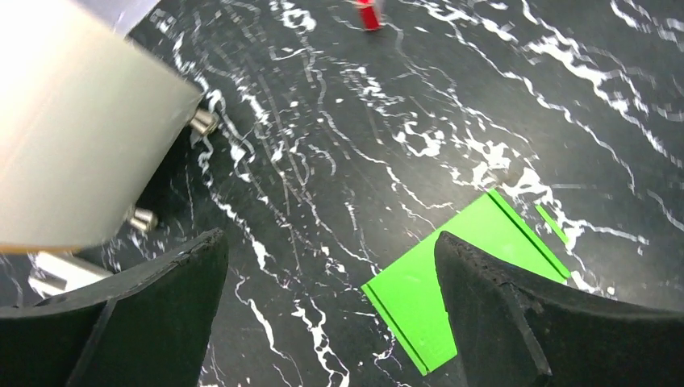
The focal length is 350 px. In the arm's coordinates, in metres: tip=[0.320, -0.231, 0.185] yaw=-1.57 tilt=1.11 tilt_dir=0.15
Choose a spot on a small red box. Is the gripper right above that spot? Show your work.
Small red box: at (369, 16)
Spot straight below the gripper: (385, 255)
Error right in the image: about -0.006 m
Error up in the image: about 0.220 m
Image right, in the arm's axes = (cos(yaw), sin(yaw)) = (cos(-1.57), sin(-1.57)) = (0.001, -1.000)
Image up, in the arm's axes = (-sin(yaw), cos(yaw)) = (1.000, 0.001)
Move = error right * image right + error up * image up = -0.006 * (0.001, -1.000) + 0.220 * (1.000, 0.001) = (0.220, 0.006) m
Target = tip + move = (0.320, -0.231) + (0.220, 0.006) = (0.540, -0.225) m
Length of the move = sqrt(0.220^2 + 0.006^2) = 0.220 m
Lined up (within 0.02 m)? 0.220 >= 0.02, so no
